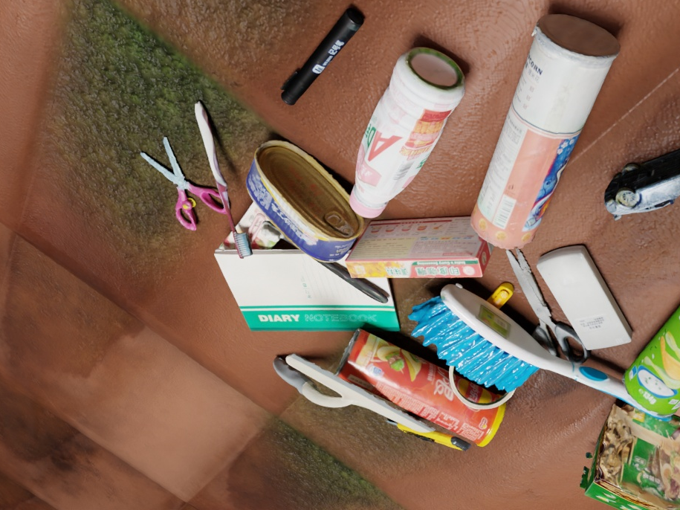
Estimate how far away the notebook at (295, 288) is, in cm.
86.0
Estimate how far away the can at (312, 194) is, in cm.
75.2
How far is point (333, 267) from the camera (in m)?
0.791
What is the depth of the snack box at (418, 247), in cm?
74.2
